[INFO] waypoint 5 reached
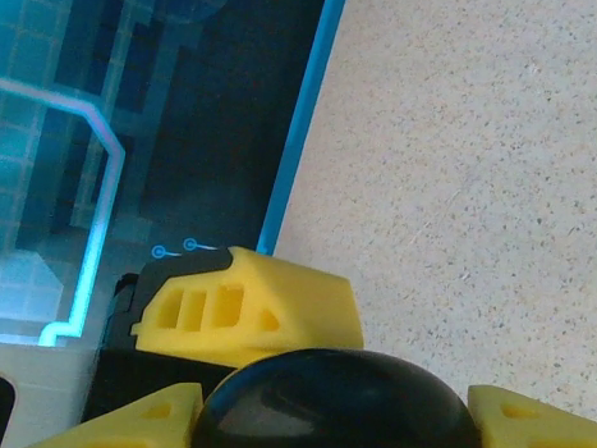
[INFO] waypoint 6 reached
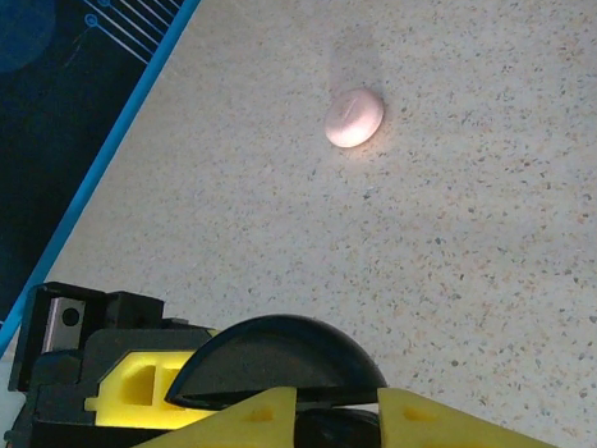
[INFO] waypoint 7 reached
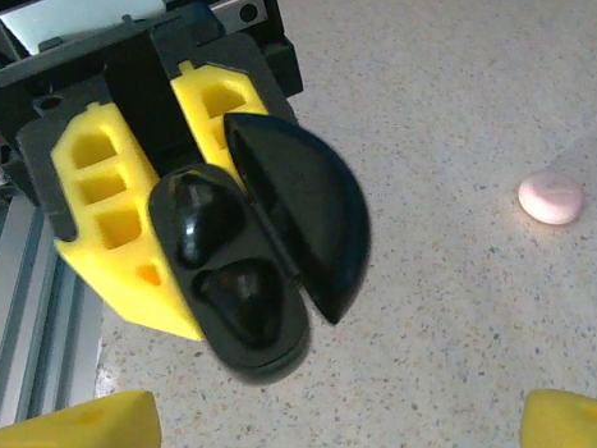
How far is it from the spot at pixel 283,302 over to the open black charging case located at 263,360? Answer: 1.1 cm
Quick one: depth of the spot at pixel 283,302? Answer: 9.2 cm
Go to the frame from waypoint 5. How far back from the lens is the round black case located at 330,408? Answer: 7.0 cm
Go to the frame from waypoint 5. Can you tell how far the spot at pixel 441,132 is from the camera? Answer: 42.5 cm
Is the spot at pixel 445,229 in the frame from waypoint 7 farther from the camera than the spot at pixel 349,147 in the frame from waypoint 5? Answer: no
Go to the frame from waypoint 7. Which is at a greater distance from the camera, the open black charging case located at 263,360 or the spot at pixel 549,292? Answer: the spot at pixel 549,292
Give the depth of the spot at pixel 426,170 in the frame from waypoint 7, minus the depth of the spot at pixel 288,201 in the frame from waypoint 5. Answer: -26.6 cm
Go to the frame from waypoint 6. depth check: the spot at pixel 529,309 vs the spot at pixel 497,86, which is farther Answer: the spot at pixel 497,86
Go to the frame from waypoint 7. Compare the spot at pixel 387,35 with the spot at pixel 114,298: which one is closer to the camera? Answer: the spot at pixel 114,298
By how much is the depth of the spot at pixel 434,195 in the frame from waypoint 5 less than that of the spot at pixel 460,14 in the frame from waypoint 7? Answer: 17.2 cm
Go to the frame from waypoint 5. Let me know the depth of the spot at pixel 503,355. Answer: 32.4 cm
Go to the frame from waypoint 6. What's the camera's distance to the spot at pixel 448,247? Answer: 29.0 cm
